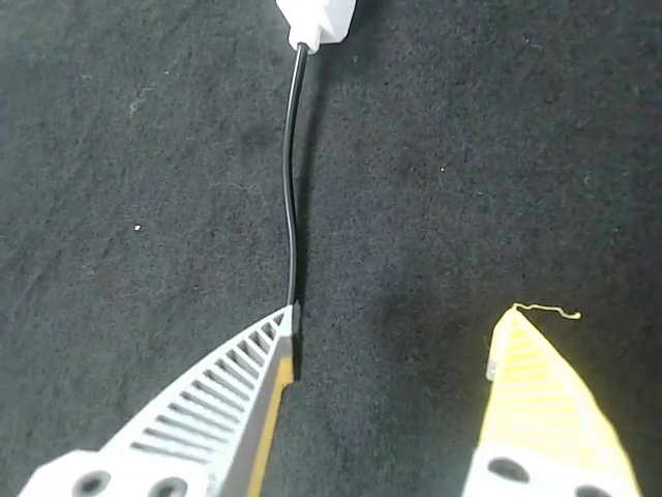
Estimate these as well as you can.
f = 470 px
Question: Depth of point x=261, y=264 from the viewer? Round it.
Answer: 7 in

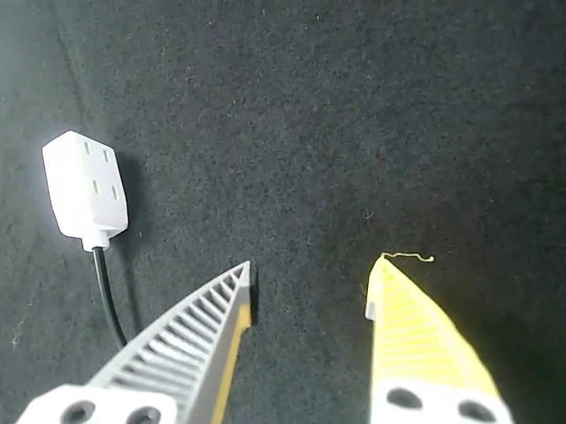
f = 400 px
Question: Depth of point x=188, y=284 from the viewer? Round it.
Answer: 7 in

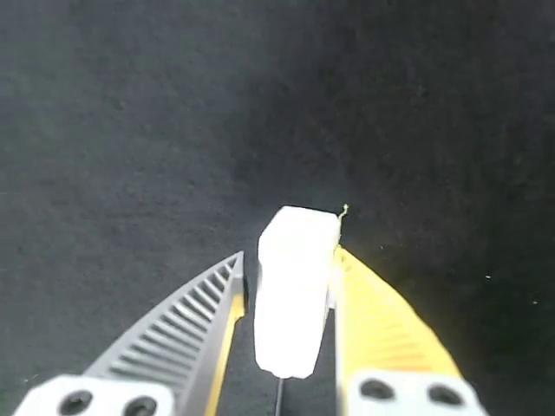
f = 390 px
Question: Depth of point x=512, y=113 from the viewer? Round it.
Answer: 5 in

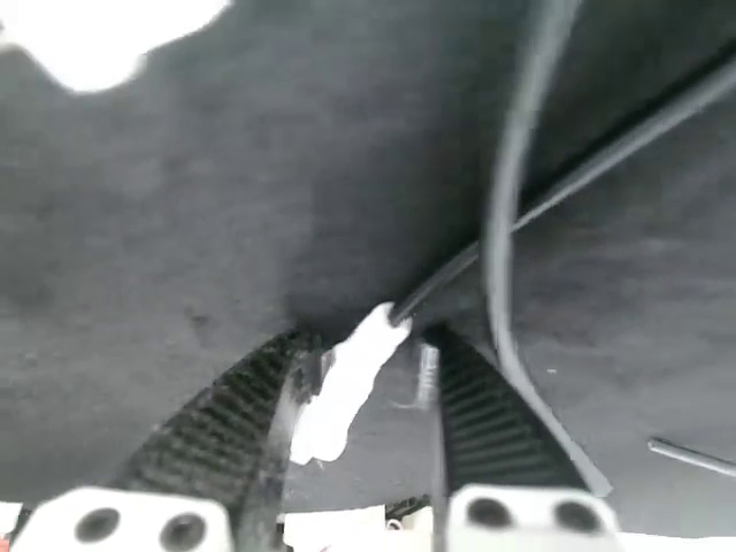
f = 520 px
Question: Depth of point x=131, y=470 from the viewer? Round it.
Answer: 3 in

